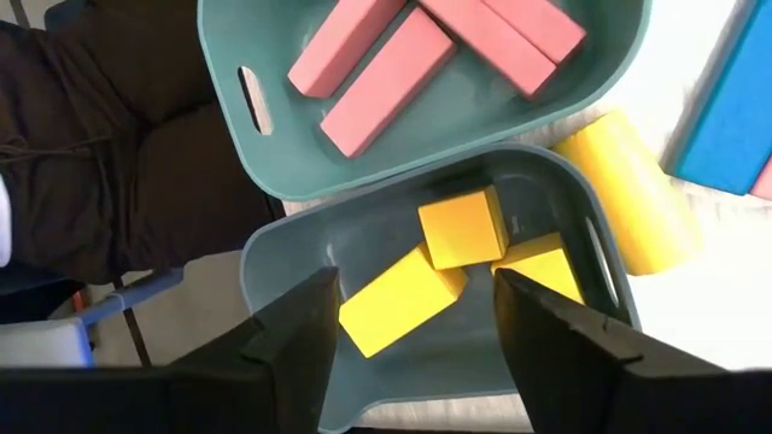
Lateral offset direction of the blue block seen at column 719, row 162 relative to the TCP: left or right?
right
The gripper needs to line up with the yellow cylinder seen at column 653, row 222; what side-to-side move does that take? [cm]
right by 8.6
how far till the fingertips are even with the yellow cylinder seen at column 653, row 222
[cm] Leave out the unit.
3.7
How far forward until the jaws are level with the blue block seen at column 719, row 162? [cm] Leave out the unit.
4.4
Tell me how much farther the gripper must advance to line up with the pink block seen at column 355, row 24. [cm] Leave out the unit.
9.7
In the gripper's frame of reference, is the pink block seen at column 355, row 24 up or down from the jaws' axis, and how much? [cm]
up by 7.4
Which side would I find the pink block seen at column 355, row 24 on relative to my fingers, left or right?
left
